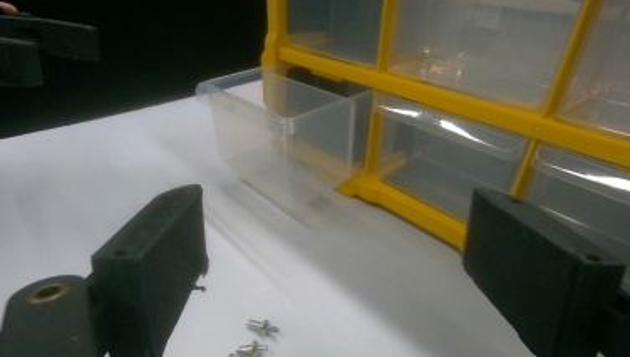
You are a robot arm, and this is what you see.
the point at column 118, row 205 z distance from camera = 33.4 cm
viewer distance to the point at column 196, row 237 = 8.5 cm
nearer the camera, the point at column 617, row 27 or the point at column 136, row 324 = the point at column 136, row 324
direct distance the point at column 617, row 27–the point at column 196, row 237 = 22.2 cm
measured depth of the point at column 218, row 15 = 59.3 cm
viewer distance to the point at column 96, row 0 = 47.9 cm
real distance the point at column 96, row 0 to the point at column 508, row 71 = 51.5 cm
